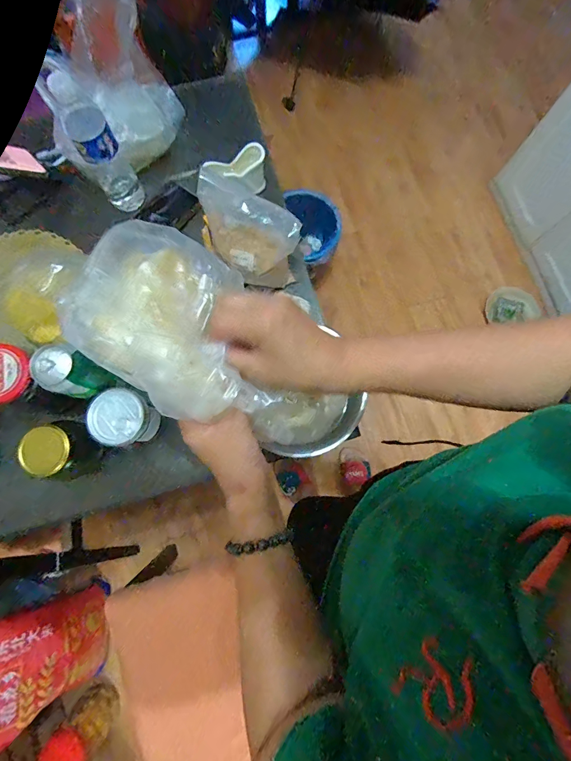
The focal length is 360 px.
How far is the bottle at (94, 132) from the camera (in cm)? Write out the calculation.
Opposite edges: (50, 72), (128, 213)
Physical size ≈ 26.9 cm
Size in pixels = √((128 - 50)² + (213 - 72)²) = 161 px
Depth = focal length · physical size / size in pixels = 360 · 26.9 / 161 = 60.1 cm
